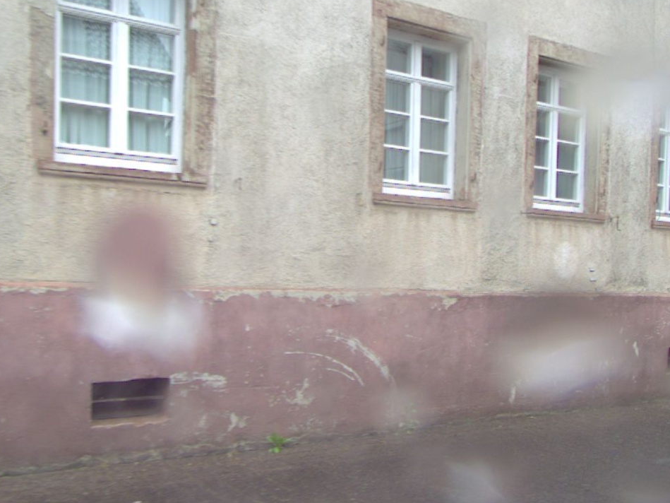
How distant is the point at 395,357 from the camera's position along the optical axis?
20.4ft

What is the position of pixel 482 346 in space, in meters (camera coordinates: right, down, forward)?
(1.38, 0.87, 6.81)

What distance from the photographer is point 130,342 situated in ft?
15.6

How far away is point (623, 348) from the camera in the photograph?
8.27 m

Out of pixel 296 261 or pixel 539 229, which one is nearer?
pixel 296 261

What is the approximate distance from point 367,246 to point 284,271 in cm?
88

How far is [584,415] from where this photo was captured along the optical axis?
7.47 m

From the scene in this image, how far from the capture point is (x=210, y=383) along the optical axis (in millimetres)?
5091

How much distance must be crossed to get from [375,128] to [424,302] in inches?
61.5

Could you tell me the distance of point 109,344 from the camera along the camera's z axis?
15.1ft

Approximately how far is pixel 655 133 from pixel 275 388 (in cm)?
623

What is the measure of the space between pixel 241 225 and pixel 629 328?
16.8 feet

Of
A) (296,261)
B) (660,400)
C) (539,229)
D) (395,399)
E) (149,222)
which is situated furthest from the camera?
(660,400)

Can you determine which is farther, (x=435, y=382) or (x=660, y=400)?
(x=660, y=400)

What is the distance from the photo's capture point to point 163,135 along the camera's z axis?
5.21 meters

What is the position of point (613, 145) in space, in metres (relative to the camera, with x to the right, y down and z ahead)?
(3.03, -1.11, 8.21)

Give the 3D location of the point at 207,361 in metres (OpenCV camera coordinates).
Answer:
(-0.95, 0.79, 5.07)

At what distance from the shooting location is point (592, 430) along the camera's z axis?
6.79 meters

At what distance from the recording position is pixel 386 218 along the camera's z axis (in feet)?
20.5

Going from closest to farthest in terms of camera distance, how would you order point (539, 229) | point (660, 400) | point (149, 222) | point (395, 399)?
point (149, 222) < point (395, 399) < point (539, 229) < point (660, 400)

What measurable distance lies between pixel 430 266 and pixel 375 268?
67cm

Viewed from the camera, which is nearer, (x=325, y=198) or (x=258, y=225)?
(x=258, y=225)

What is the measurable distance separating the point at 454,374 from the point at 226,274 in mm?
2583
